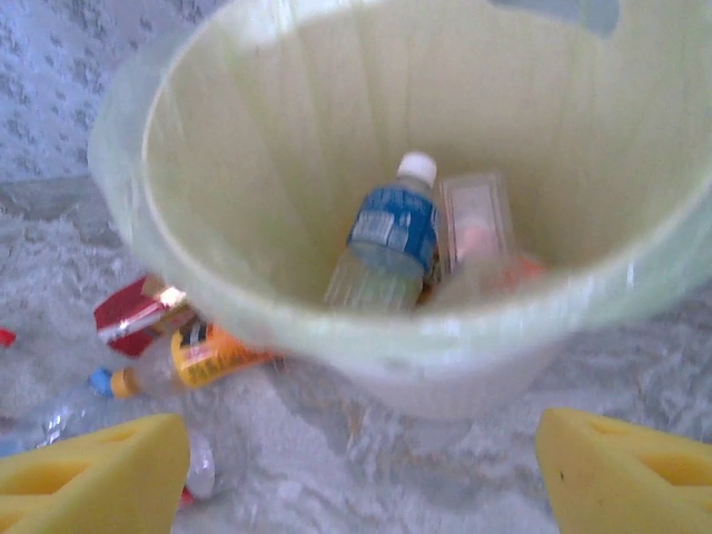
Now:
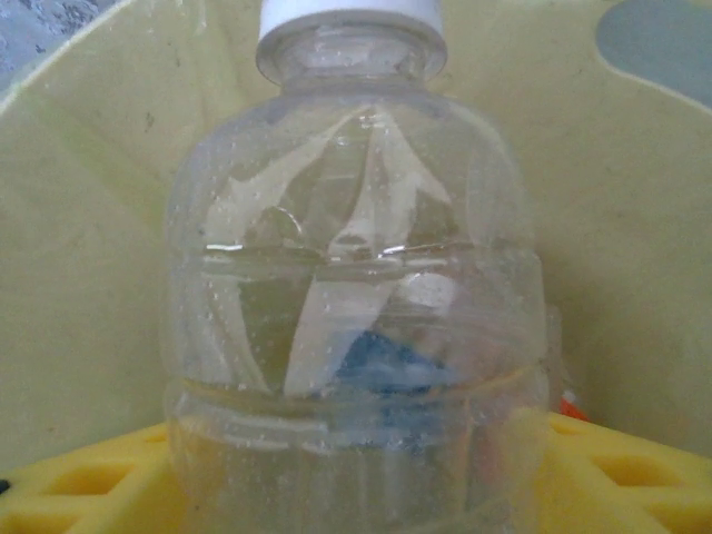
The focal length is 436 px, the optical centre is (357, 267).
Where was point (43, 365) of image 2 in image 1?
[209, 164]
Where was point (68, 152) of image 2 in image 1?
[224, 55]
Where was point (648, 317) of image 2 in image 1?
[557, 166]
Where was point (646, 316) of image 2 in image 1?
[556, 166]
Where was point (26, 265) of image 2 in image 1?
[205, 107]
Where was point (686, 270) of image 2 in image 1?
[563, 117]
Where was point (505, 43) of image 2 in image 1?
out of view
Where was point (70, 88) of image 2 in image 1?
[229, 22]
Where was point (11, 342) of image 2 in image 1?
[200, 142]
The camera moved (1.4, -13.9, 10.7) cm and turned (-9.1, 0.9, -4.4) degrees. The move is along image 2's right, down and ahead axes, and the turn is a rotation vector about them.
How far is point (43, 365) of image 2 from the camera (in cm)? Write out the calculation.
Match in image 1: (209, 164)
Lens distortion: small
Without the rotation = (209, 164) rotated by (9.1, -0.9, 4.4) degrees = (205, 74)
Disparity in y = 74 - 365 = -291 px
Pixels from centre = 74 - 267 = -193 px
Depth = (focal length * move down - pixels from centre * move ahead) / disparity = (436 * (-13.9) - (-193) * 10.7) / (-291) = (-6060.4 - (-2065.1)) / (-291) = -3995.3 / (-291) = 13.7 cm
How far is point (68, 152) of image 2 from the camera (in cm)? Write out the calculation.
Match in image 1: (224, 55)
Lens distortion: small
Without the rotation = (224, 55) rotated by (9.1, -0.9, 4.4) degrees = (224, -51)
Disparity in y = -51 - 152 = -203 px
Pixels from centre = -51 - 267 = -318 px
Depth = (focal length * move down - pixels from centre * move ahead) / disparity = (436 * (-13.9) - (-318) * 10.7) / (-203) = (-6060.4 - (-3402.6)) / (-203) = -2657.8 / (-203) = 13.1 cm
